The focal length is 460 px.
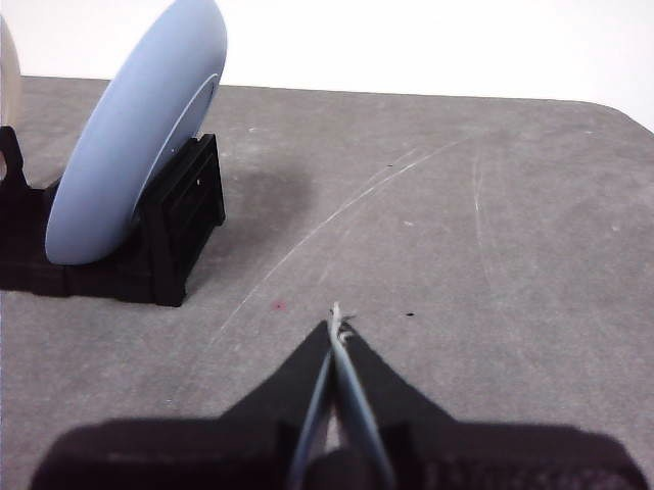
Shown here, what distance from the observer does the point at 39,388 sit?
0.249 metres

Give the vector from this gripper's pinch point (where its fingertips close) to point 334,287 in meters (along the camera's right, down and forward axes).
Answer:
(0.000, 0.006, 0.196)

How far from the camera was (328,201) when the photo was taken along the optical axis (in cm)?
43.5

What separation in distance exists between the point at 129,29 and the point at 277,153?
0.387m

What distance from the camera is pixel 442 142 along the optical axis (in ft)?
1.854

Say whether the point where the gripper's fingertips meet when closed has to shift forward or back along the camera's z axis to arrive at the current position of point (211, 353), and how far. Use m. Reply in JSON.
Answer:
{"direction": "forward", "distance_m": 0.141}

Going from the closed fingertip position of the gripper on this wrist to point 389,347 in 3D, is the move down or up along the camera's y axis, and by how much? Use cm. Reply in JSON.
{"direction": "down", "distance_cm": 3.8}

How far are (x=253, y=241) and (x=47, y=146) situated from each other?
312 mm

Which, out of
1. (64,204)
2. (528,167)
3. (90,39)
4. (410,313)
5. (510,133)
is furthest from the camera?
(90,39)

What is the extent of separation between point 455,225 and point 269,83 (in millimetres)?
462

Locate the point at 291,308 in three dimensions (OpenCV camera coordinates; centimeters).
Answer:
(-2.9, 4.4, 31.0)

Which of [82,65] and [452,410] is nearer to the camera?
[452,410]

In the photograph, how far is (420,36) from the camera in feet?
2.263

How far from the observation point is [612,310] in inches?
12.50

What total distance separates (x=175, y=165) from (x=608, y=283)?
0.319m

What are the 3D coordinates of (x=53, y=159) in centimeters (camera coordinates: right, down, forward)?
(-29.9, -8.9, 49.1)

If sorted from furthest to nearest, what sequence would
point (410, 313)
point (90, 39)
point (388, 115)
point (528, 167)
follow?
point (90, 39) > point (388, 115) > point (528, 167) > point (410, 313)

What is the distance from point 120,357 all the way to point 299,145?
13.40 inches

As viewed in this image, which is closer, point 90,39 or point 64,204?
point 64,204

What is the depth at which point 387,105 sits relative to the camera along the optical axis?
67.8 centimetres

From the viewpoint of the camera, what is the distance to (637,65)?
69.0 cm

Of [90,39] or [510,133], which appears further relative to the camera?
[90,39]

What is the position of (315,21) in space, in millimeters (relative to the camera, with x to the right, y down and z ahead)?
(-30, -329, 687)

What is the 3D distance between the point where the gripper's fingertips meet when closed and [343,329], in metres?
0.014

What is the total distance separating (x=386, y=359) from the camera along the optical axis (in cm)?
27.5

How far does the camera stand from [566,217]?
42.2cm

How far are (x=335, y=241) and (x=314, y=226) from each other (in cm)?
3.0
